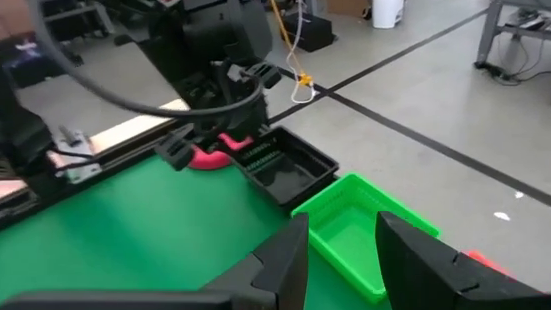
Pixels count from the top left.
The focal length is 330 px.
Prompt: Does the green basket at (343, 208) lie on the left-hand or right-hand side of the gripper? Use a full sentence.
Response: Measured against the claw, the green basket at (343, 208) lies right.

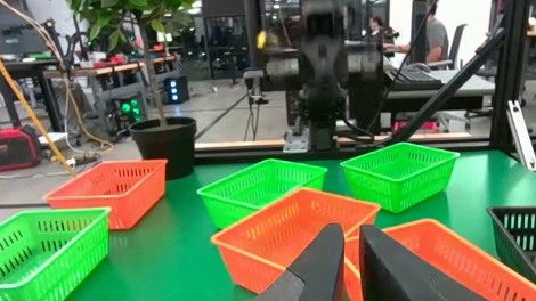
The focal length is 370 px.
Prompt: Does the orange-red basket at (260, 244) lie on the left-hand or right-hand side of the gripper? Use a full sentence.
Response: Measured against the claw, the orange-red basket at (260, 244) lies left.

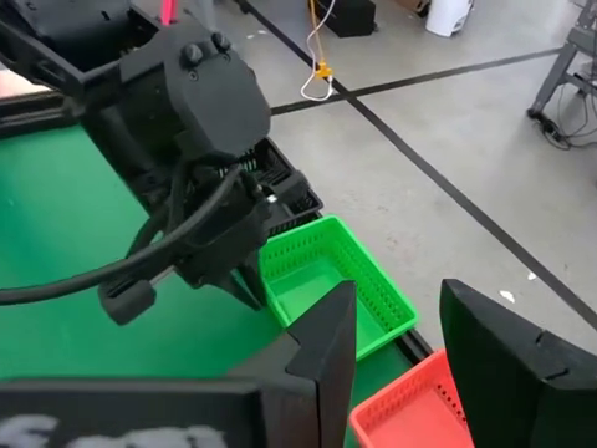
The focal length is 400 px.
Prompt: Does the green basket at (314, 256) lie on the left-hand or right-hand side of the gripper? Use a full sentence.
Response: Measured against the claw, the green basket at (314, 256) lies left.

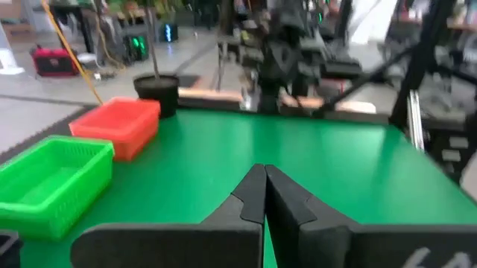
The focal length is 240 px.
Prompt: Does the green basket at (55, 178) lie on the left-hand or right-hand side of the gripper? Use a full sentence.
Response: Measured against the claw, the green basket at (55, 178) lies left.

